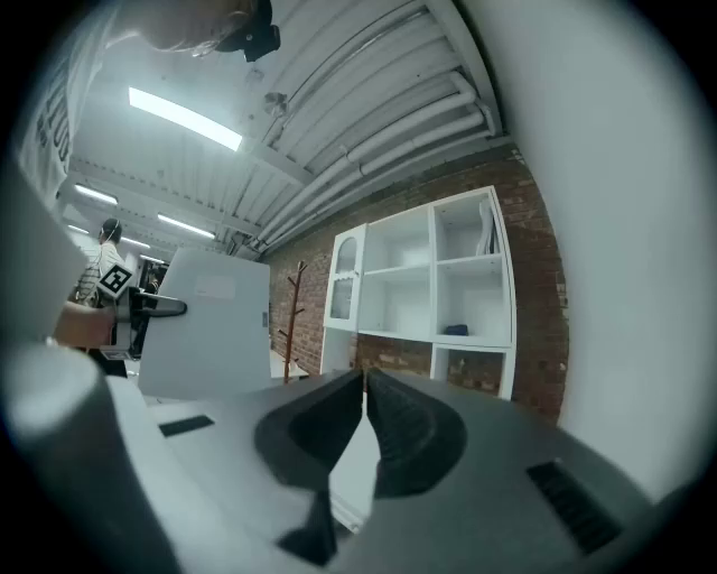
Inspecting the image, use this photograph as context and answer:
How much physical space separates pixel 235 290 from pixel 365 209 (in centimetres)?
146.0

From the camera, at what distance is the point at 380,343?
1.116 m

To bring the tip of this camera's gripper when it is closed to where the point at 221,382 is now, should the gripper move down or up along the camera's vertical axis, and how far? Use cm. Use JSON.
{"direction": "down", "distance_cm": 11.6}

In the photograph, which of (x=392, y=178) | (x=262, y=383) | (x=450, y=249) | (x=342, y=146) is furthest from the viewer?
(x=392, y=178)

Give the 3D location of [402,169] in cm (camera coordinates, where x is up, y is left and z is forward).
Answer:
(98.2, -33.2, 124.6)

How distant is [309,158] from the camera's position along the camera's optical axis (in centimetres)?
150.4

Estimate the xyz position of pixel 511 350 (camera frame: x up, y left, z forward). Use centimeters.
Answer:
(-20.7, -47.5, 42.0)

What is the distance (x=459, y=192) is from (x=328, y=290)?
1.094m

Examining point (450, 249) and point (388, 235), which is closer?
point (450, 249)

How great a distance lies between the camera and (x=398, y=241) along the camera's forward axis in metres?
1.104

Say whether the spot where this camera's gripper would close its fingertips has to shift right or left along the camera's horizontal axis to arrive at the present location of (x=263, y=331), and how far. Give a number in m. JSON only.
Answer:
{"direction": "left", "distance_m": 0.205}

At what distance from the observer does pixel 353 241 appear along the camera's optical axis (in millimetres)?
1047

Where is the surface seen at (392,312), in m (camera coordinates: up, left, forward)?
(-0.163, -0.180, 1.028)

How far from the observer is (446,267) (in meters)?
0.681

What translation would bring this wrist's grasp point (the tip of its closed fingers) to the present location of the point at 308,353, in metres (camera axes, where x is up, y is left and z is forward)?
(-0.650, 0.562, 1.529)

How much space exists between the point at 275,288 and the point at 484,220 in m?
2.866

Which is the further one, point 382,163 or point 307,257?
point 307,257

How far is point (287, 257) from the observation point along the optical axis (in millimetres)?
2582

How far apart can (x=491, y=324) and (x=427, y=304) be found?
340 millimetres

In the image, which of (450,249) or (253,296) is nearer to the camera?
(253,296)

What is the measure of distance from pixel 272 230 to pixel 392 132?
96.27 inches

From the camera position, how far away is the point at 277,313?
7.801 feet

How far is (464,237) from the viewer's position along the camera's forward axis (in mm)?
819

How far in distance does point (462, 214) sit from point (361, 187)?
1.042m

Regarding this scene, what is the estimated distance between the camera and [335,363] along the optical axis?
1.097 m

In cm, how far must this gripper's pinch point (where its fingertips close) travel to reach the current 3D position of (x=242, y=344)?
29.1

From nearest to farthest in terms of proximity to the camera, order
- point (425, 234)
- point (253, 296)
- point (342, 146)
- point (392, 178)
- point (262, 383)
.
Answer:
point (262, 383) → point (253, 296) → point (425, 234) → point (342, 146) → point (392, 178)
